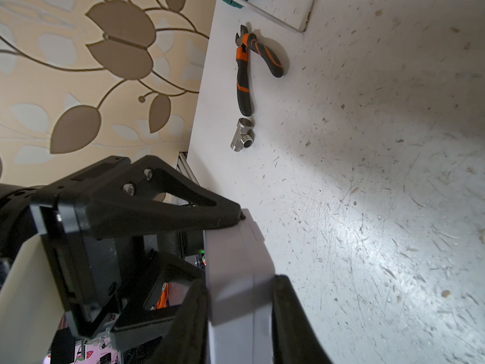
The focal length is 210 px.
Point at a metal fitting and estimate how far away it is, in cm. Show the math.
Pixel: (242, 139)
Endpoints: (239, 150), (248, 120)
Size in the image = sqrt((248 - 239)^2 + (150 - 120)^2) = 31 px
True size ≈ 4.9 cm
Depth = focal length * true size / size in the image = 210 * 4.9 / 31 = 33.2 cm
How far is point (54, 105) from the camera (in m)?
0.49
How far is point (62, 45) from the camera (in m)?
0.45
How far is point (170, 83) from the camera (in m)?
0.59
